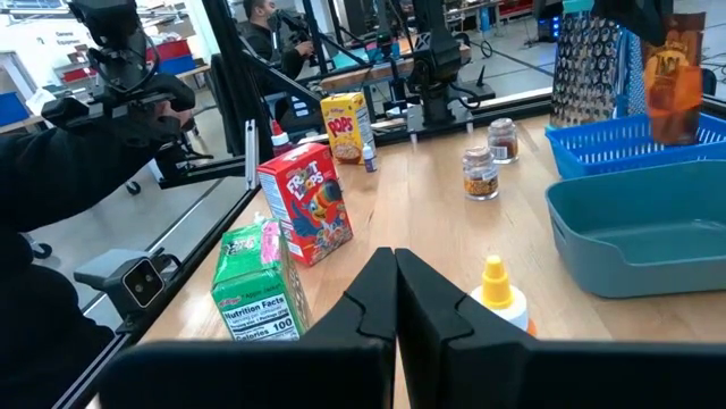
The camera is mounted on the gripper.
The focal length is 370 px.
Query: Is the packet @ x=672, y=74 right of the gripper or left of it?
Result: right
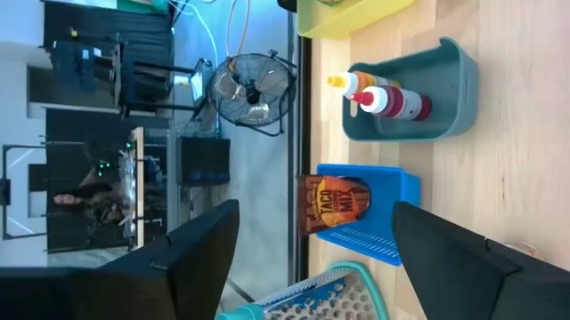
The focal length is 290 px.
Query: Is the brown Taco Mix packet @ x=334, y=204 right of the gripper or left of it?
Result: right
